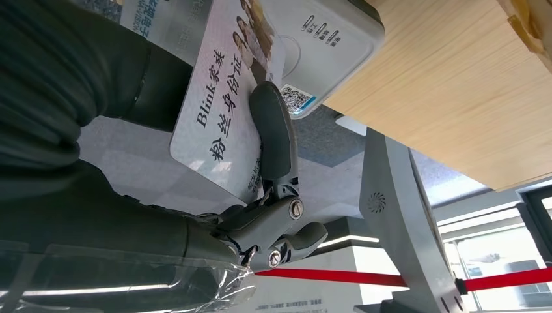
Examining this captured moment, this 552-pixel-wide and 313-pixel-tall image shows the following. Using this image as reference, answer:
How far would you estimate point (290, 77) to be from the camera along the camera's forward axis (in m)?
0.164

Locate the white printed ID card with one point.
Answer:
(221, 124)

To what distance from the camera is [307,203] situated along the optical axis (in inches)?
110.18

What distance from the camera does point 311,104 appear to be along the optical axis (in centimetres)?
18.7

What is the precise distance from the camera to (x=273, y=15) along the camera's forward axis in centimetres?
13.1

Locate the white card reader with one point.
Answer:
(325,38)
